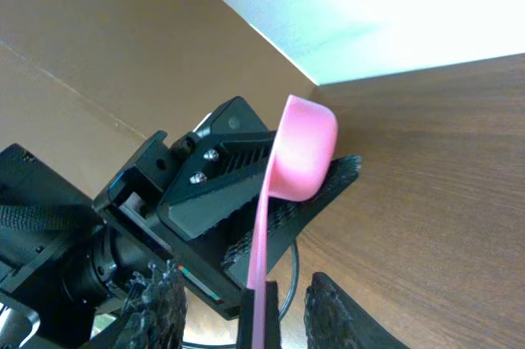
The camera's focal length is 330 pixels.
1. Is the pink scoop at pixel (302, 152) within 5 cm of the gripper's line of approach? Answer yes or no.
Yes
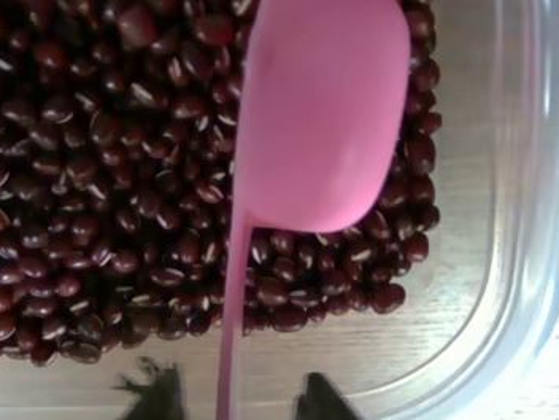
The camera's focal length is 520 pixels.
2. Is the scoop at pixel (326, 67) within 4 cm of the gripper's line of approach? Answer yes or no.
No
